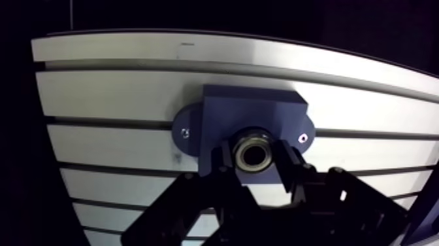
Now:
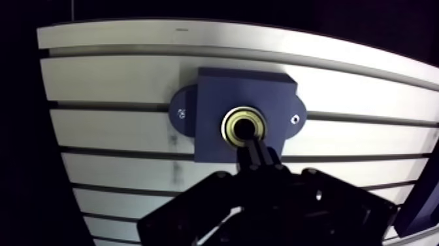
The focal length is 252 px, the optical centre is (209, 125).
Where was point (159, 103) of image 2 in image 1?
[162, 120]
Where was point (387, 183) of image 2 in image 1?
[393, 195]
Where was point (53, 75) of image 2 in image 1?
[49, 89]
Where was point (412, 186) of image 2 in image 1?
[415, 197]
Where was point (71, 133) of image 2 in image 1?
[70, 149]
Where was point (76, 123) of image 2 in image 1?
[74, 140]
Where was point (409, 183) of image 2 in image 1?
[412, 195]
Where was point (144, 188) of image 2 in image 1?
[146, 205]
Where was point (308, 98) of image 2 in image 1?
[317, 114]
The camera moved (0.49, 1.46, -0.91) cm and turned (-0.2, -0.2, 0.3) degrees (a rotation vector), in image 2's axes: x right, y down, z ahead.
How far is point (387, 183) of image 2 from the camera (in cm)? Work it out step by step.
Match in image 1: (393, 195)
Lens distortion: too large to triangulate
Estimated depth ≈ 28.1 cm
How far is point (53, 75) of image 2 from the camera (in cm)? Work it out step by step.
Match in image 1: (49, 89)
Lens distortion: too large to triangulate
Estimated depth ≈ 19.0 cm
